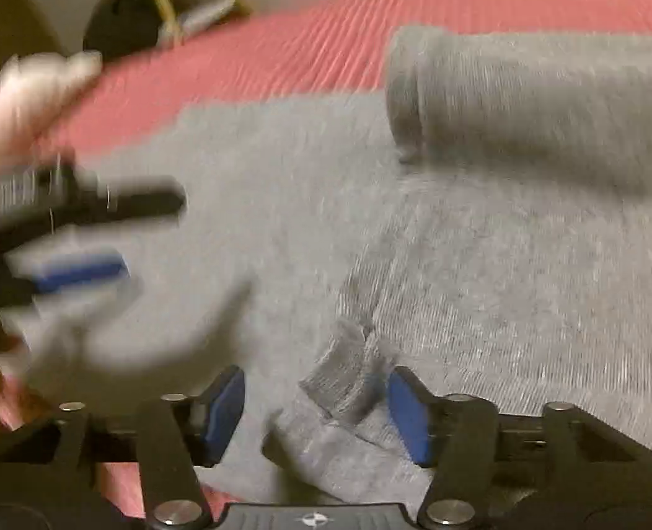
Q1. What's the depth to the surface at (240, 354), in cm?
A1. 20.8 centimetres

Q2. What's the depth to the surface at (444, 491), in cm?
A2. 6.2 centimetres

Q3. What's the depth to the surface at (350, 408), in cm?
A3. 16.9 centimetres

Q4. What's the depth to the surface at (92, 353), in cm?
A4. 24.6 centimetres

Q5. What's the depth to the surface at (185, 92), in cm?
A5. 47.4 centimetres

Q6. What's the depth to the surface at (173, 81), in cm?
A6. 52.0 centimetres

